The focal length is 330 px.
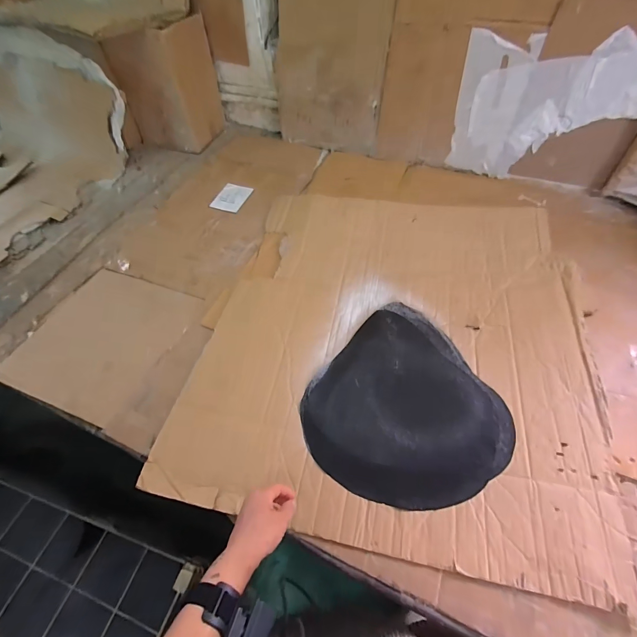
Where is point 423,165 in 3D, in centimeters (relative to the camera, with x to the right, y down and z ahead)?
(37.0, -54.1, 115.7)

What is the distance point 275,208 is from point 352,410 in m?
0.691

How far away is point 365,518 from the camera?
1.815 feet

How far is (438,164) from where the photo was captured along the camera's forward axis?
1.144 m

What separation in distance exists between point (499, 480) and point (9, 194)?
1.598 metres

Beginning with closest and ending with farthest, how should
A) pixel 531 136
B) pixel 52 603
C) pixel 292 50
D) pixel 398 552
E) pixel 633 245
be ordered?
pixel 398 552 < pixel 52 603 < pixel 633 245 < pixel 531 136 < pixel 292 50

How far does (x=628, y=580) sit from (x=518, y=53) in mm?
1171

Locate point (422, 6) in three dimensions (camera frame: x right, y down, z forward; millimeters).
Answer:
(286, -861, 902)

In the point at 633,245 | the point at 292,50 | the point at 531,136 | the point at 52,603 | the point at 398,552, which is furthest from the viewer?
the point at 292,50

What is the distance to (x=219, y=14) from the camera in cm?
115.6

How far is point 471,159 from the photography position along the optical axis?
1.099 meters

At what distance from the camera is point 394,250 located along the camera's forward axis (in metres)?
0.900

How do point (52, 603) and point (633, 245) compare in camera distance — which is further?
point (633, 245)

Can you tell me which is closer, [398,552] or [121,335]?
[398,552]

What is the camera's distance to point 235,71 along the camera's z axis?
1.254m

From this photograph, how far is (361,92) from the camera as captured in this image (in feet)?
3.620

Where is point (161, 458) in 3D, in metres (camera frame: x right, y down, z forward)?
(-0.286, 0.256, 0.608)

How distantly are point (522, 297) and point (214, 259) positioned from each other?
2.627 ft

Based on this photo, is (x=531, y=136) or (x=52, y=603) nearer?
(x=52, y=603)

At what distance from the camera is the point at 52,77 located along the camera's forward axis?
113.4cm

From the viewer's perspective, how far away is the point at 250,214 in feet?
3.441

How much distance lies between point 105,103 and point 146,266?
636 mm

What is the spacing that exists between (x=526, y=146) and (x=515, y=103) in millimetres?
128
